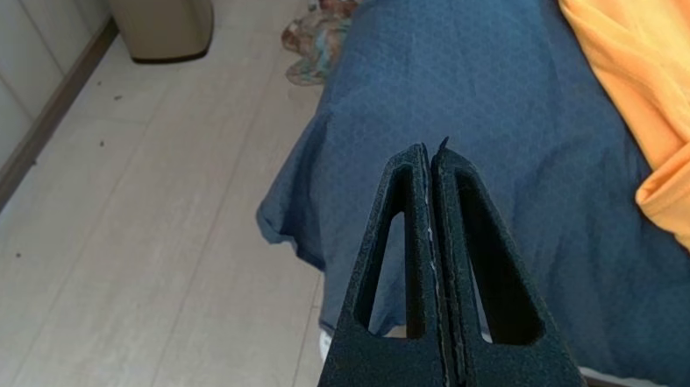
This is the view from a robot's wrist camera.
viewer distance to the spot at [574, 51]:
36.3 cm
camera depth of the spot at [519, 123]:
35.0 cm
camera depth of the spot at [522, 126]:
35.0 cm
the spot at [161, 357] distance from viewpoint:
93.0 cm
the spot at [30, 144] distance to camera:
115.1 cm
